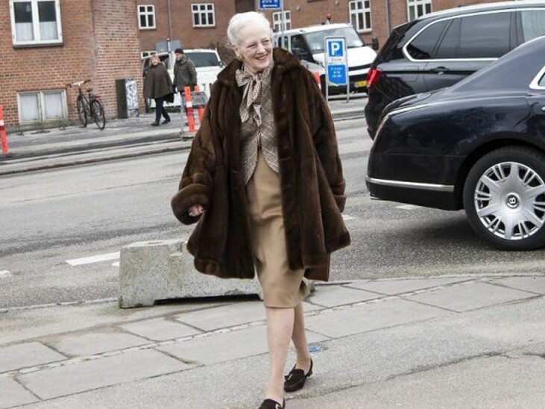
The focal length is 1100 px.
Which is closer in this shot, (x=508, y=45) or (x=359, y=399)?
(x=359, y=399)

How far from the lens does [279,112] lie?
492cm

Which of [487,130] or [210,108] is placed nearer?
[210,108]

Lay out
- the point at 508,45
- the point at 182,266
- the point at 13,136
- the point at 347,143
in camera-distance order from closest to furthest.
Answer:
the point at 182,266, the point at 508,45, the point at 347,143, the point at 13,136

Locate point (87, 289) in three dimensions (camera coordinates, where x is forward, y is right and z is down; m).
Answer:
(8.54, -1.43, 0.66)

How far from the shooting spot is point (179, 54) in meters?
28.1

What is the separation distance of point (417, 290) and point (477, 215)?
5.09 ft

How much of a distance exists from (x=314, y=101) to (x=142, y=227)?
258 inches

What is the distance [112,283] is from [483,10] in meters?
6.30

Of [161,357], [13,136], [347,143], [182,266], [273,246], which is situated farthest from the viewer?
[13,136]

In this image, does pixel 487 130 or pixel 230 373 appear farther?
pixel 487 130

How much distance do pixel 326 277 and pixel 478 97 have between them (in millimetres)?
4074

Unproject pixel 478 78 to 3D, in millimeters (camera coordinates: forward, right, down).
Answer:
(8949, 1661, -1014)

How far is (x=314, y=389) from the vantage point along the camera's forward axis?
5.35 m

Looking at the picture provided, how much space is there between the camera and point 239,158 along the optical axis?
16.5 feet

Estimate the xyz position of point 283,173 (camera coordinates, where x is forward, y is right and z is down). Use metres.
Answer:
(4.91, 0.05, -0.14)

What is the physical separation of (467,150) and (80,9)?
2404 cm

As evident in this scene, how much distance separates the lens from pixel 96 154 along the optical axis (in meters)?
21.1

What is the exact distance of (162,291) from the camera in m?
7.55

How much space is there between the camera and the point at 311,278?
16.6ft

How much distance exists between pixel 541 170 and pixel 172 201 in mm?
4023

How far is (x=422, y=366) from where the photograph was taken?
5.54m

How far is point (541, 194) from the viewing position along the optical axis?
8229 millimetres
